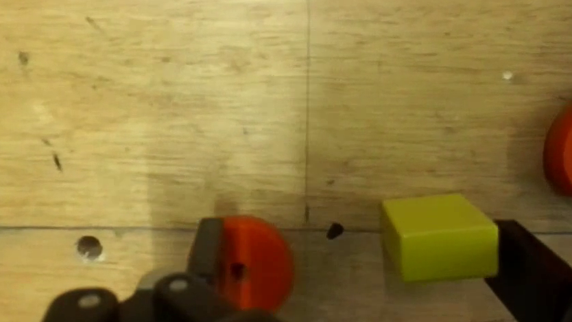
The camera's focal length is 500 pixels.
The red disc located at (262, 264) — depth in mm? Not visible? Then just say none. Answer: about 168 mm
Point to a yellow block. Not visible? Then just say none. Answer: (440, 239)
